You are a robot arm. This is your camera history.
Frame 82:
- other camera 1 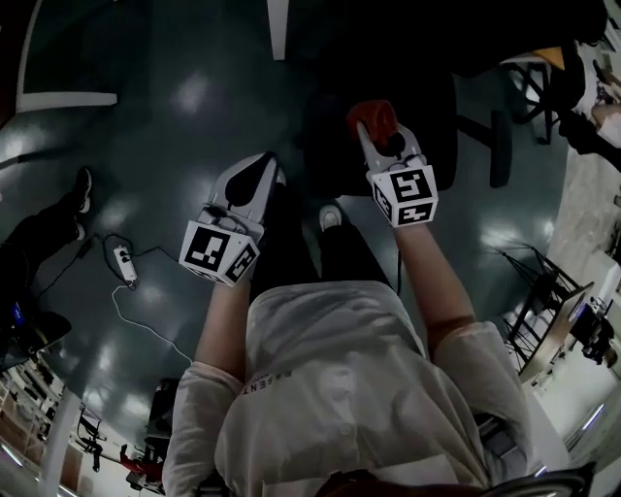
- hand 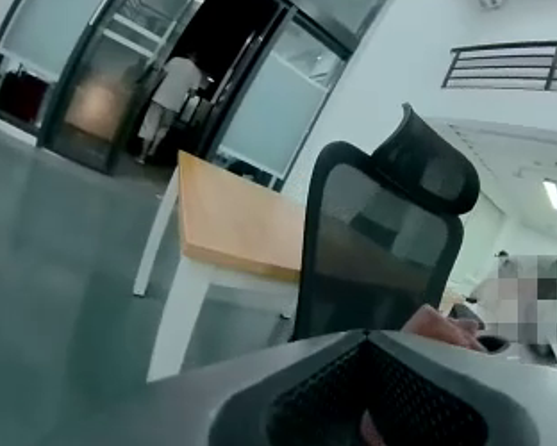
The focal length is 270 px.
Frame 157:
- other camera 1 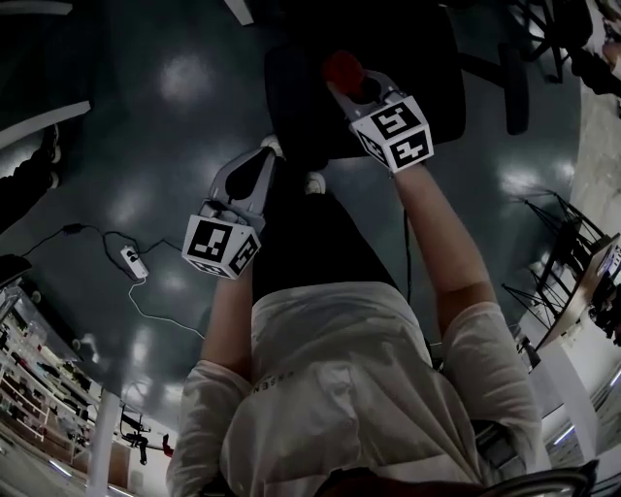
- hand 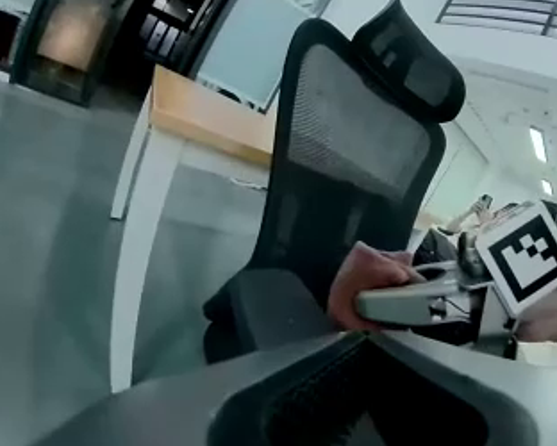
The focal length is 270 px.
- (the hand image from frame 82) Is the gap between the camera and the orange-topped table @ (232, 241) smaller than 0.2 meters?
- Nope.
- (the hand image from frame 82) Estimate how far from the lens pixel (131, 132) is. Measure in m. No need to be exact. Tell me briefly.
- Maybe 2.7 meters.
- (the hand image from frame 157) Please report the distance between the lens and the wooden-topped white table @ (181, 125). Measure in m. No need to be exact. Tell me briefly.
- The camera is 0.4 meters from the wooden-topped white table @ (181, 125).
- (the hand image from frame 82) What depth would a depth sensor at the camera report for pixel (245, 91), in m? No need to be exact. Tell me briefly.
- Approximately 2.8 meters.
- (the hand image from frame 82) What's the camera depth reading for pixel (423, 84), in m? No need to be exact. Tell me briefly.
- 3.0 meters.
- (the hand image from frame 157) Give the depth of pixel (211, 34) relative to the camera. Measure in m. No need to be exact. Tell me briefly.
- I'd estimate 2.4 meters.
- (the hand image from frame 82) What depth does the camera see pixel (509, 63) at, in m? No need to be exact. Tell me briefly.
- The depth is 2.2 meters.
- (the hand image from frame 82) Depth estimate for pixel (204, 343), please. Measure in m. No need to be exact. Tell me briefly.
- 1.3 meters from the camera.
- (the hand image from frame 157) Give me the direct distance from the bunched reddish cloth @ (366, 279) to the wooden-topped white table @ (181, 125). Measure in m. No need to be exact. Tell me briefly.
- My estimate is 0.3 meters.
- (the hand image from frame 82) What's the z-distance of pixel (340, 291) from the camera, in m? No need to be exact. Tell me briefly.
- Its depth is about 0.5 meters.
